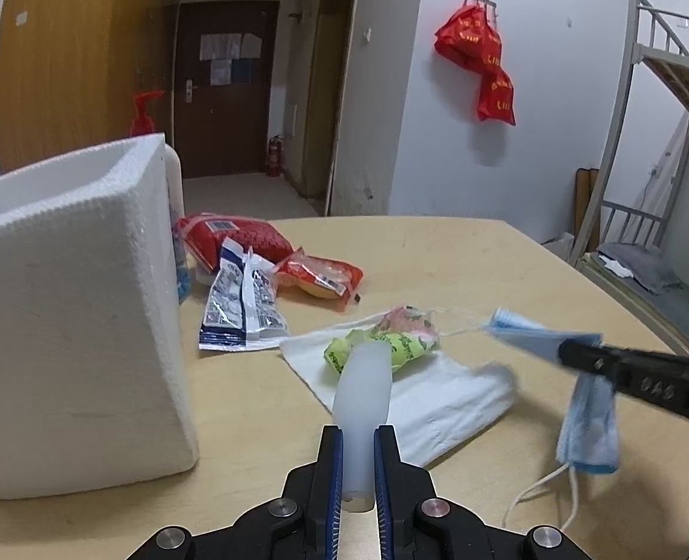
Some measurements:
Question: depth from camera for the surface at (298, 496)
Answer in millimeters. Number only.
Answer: 76

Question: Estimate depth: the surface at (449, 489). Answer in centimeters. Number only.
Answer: 18.1

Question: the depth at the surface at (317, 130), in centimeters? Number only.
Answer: 283.9

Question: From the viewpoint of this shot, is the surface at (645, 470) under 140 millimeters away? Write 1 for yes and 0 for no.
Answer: 0

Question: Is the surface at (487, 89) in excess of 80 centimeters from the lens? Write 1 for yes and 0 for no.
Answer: 1

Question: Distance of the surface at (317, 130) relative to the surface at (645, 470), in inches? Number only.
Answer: 119.3

